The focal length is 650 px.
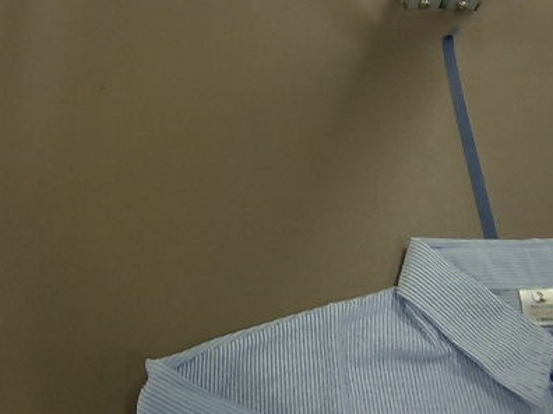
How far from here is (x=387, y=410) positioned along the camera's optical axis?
391 mm

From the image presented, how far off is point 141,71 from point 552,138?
32.0 centimetres

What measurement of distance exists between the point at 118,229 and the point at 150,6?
0.208 metres

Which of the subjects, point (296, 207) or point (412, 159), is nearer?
point (296, 207)

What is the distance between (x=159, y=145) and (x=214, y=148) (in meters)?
0.040

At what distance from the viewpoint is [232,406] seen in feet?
1.247

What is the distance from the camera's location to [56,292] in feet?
1.337

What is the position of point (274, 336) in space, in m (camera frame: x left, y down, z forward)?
(0.001, 0.082, 0.408)

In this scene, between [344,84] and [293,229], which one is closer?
[293,229]

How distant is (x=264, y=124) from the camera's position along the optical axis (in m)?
0.488

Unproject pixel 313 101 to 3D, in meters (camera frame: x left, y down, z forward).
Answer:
(-0.028, -0.082, 0.503)

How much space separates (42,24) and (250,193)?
0.736 ft

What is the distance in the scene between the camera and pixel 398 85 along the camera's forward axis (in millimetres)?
519

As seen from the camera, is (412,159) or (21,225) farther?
(412,159)

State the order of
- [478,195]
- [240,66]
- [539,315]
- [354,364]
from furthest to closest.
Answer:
[240,66] → [478,195] → [539,315] → [354,364]

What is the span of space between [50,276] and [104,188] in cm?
7.2

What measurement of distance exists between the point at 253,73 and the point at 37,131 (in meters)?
0.170

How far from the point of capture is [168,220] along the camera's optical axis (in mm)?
441

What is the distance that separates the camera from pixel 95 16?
1.716 feet

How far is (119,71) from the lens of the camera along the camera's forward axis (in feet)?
1.635

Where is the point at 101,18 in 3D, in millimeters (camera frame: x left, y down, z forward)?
(142, -153, 522)

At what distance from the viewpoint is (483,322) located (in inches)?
16.76

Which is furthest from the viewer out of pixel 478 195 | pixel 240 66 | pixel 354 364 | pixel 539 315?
pixel 240 66
